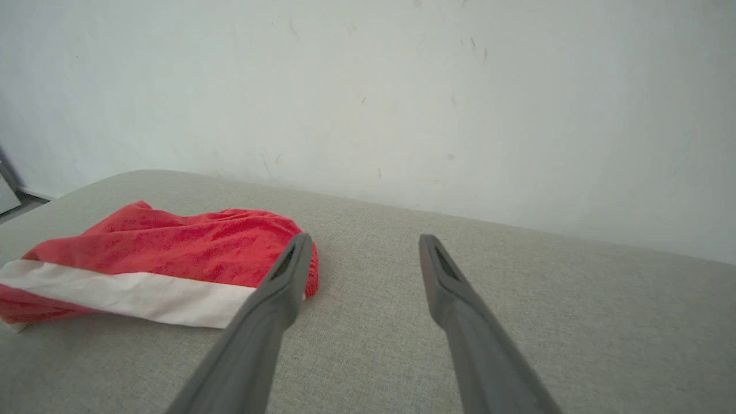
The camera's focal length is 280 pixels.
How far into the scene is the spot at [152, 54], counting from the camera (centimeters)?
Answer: 58.6
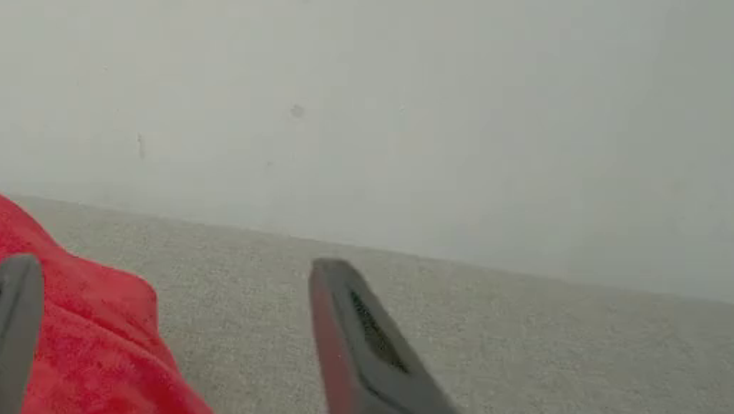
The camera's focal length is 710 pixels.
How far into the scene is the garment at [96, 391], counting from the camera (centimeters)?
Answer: 20.8
